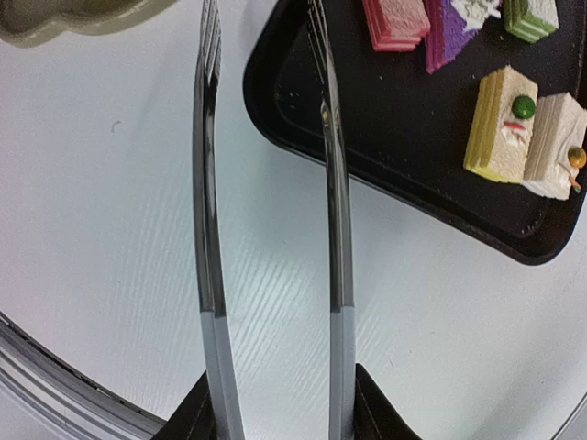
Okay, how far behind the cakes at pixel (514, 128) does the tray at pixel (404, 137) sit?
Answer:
4 cm
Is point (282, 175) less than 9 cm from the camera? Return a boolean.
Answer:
false
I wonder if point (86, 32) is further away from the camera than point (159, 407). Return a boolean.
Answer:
false
